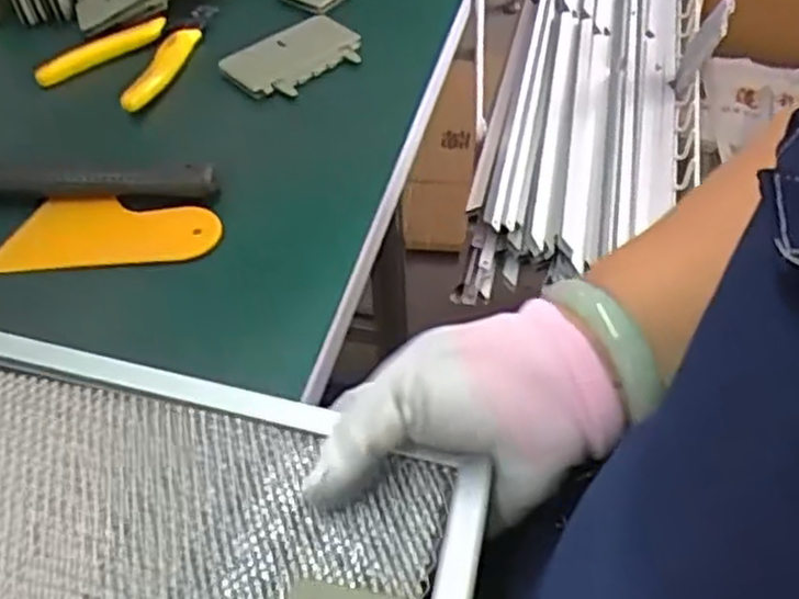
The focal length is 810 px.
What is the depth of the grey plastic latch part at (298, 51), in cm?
51.9
